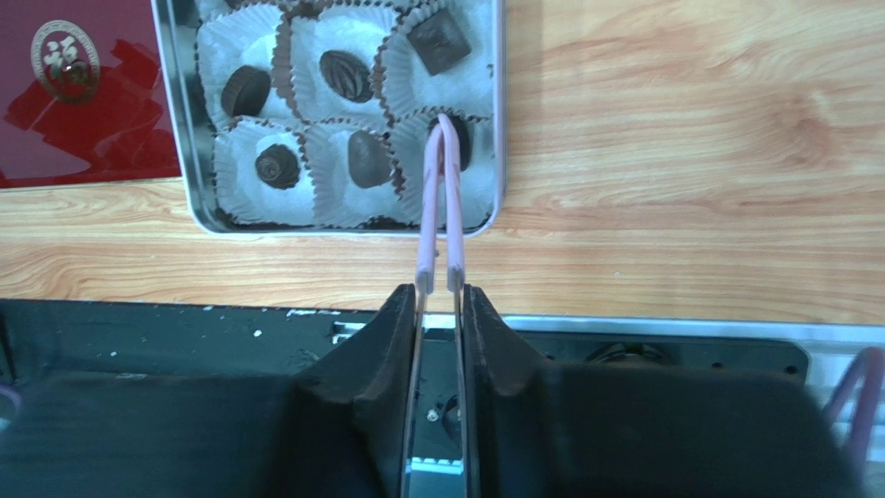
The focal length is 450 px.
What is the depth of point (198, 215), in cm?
26.2
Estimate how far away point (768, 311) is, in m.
0.27
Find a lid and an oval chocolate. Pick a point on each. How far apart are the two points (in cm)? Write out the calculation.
Lid: pixel (84, 108), depth ~ 31.8 cm
Oval chocolate: pixel (370, 168), depth ~ 26.2 cm
Difference in the image plane ~ 22.1 cm
Depth difference = 31.8 - 26.2 = 5.6 cm
Straight-line distance = sqrt(difference in the image plane**2 + depth difference**2) = sqrt(22.1**2 + 5.6**2) = 22.8 cm
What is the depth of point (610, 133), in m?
0.26
